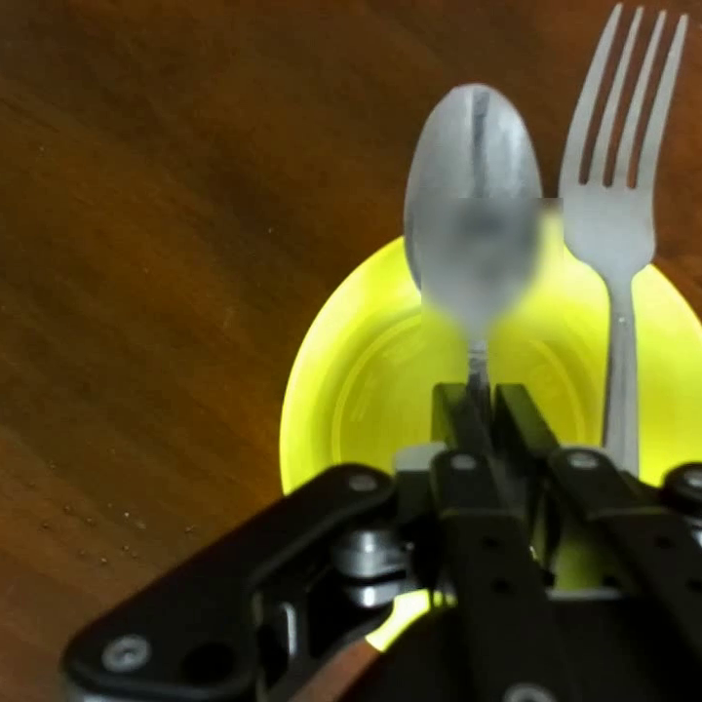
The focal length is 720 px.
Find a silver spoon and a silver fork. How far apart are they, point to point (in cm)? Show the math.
Silver spoon: pixel (472, 188), depth ≈ 16.5 cm
Silver fork: pixel (606, 211), depth ≈ 18.8 cm
Gap across the image ≈ 3.9 cm
Depth gap = 18.8 - 16.5 = 2.3 cm
Total distance = √(gap across the image² + depth gap²) = √(3.9² + 2.3²) = 4.5 cm
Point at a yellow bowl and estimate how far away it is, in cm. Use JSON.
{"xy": [381, 347], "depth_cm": 22.1}
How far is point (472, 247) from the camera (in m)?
0.165
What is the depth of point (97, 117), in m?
0.214
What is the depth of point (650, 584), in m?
0.089
